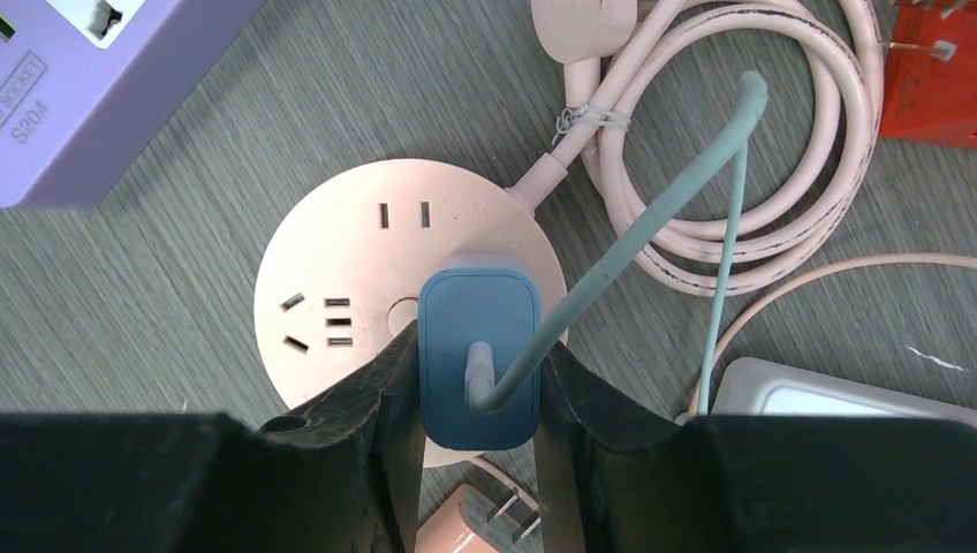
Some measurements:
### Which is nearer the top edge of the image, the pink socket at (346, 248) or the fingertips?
The pink socket at (346, 248).

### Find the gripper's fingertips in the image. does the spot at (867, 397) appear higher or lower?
Lower.

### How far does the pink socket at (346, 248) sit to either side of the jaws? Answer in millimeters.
Left by 42 mm.

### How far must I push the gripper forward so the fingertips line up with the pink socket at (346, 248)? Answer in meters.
0.023 m.

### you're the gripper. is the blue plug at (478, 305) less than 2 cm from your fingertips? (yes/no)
No.

